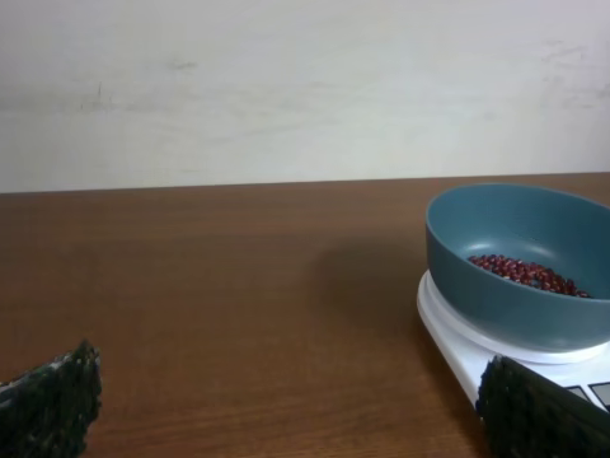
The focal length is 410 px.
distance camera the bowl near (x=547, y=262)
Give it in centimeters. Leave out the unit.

37.1

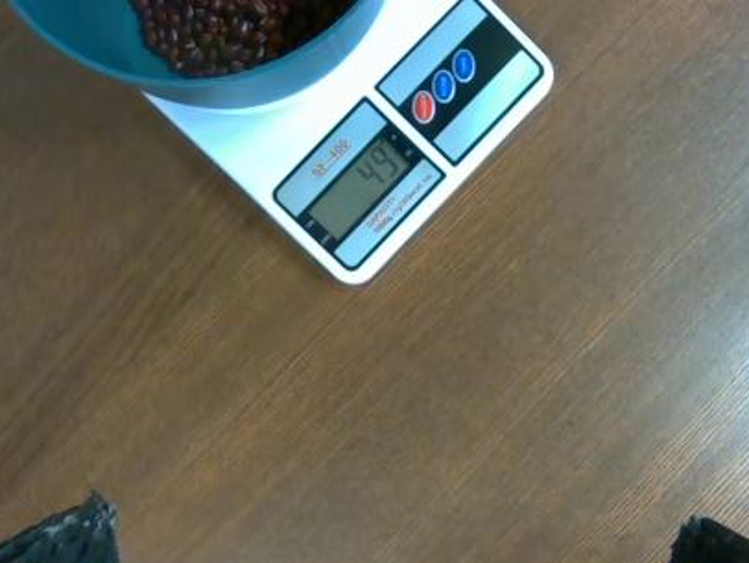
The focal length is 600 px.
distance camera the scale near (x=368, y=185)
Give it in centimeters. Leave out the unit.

29.5

